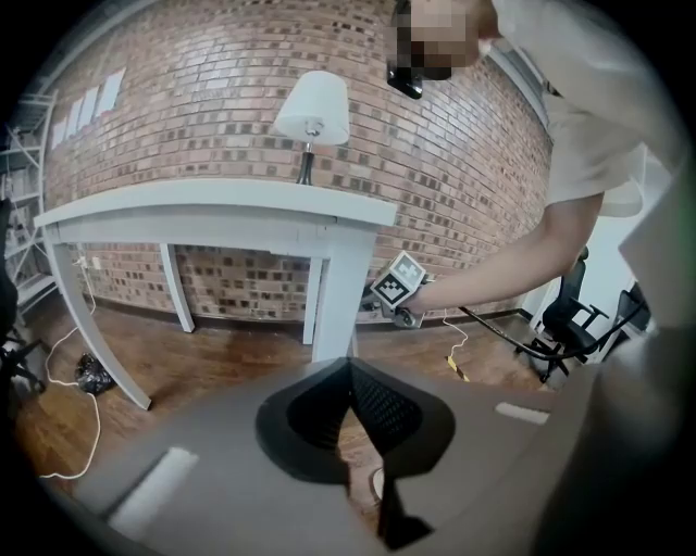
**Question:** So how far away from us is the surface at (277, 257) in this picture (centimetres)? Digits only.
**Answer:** 75.5

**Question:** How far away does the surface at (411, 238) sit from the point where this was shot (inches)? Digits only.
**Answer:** 34.7

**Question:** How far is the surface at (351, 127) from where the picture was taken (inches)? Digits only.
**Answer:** 22.6

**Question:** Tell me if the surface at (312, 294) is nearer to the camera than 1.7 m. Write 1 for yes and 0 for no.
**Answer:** 1

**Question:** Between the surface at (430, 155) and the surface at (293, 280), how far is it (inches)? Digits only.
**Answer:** 38.8

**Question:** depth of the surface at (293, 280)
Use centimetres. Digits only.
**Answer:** 82.4

